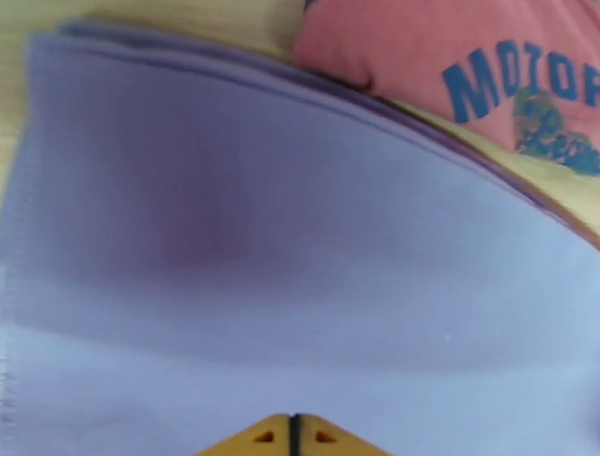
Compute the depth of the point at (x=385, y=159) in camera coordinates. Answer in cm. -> 15
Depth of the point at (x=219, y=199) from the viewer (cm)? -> 14
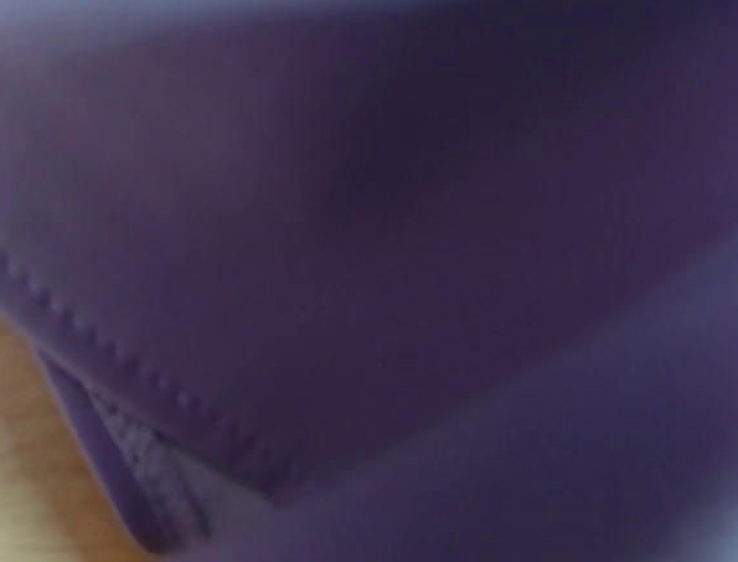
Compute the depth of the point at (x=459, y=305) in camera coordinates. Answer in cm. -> 8
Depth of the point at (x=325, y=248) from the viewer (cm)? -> 7
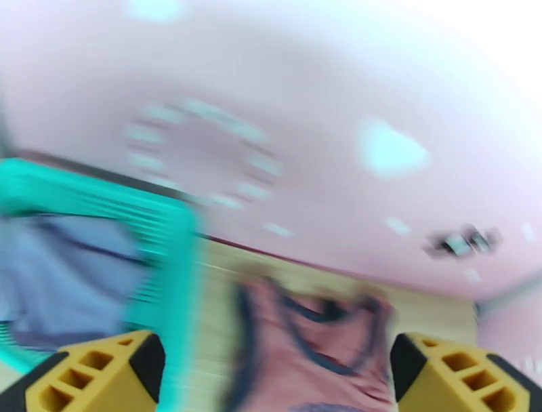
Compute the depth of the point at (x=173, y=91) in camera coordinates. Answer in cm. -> 24
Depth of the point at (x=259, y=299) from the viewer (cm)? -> 39
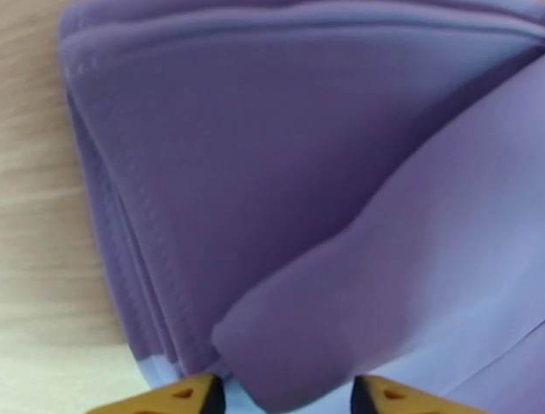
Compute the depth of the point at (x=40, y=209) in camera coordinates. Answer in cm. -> 9
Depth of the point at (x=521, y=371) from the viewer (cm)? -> 13
